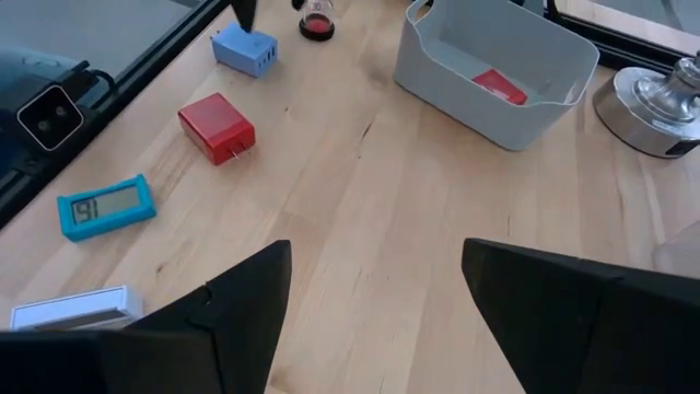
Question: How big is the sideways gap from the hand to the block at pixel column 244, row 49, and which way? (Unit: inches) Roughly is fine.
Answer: left 5

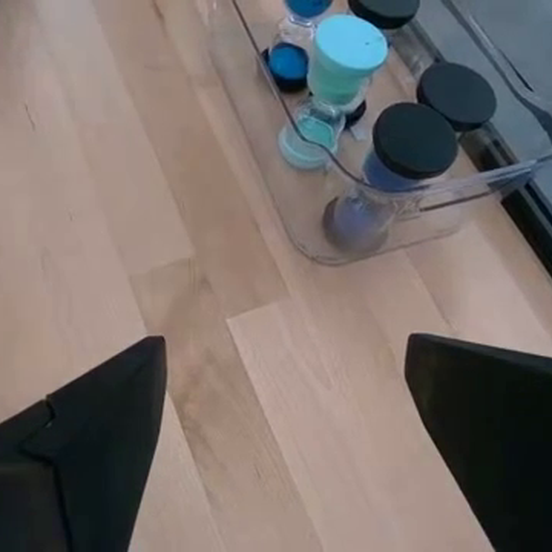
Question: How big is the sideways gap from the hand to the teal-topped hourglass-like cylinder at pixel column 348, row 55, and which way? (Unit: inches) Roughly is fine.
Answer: right 2

